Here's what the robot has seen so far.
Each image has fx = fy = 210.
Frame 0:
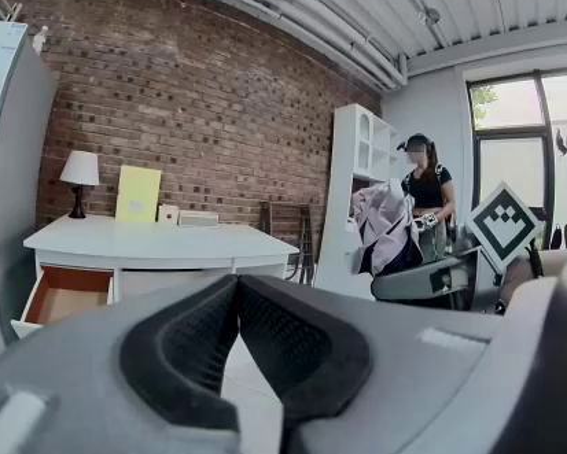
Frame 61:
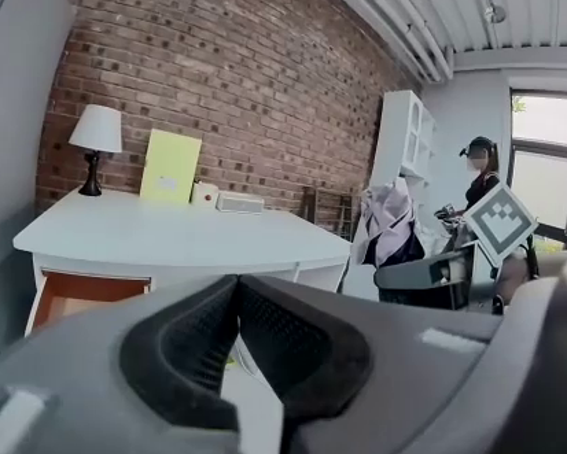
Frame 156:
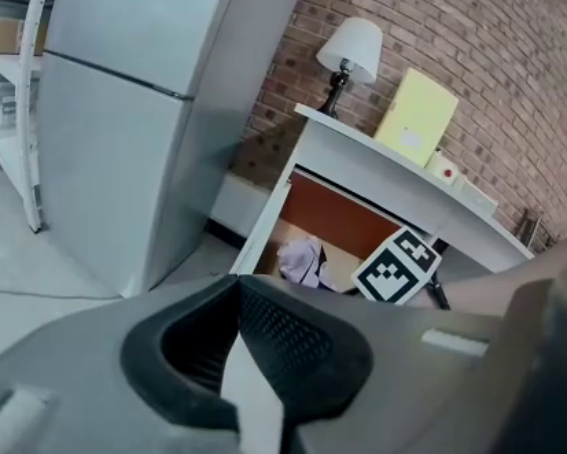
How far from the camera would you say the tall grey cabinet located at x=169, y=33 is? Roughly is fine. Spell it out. Nineteen centimetres.
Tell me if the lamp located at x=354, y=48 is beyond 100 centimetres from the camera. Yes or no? No.
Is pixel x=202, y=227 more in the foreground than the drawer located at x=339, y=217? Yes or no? No.
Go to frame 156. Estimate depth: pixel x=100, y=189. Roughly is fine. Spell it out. Thirty-five centimetres.
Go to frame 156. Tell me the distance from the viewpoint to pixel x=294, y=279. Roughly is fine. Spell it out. Thirty-four centimetres.
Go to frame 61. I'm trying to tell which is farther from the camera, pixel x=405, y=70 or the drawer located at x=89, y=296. Pixel x=405, y=70.
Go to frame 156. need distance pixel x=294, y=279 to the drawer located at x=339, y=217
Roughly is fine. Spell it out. Sixteen centimetres.
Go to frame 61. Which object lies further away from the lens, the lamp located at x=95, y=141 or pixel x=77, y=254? The lamp located at x=95, y=141.
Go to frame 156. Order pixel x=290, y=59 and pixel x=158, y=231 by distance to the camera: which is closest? Pixel x=158, y=231.
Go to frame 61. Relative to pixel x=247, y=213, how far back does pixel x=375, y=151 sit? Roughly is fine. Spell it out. Seventy-eight centimetres.
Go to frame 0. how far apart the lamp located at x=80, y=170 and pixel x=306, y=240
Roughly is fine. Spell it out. One hundred seventy centimetres.
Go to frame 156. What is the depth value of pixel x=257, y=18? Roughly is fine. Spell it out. Thirty-one centimetres.
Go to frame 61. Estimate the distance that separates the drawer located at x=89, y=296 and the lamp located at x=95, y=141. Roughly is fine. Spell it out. Fifty-three centimetres.
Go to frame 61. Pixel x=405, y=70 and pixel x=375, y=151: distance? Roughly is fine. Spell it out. One hundred twenty centimetres.
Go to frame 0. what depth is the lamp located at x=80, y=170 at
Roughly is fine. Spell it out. Sixty-eight centimetres.
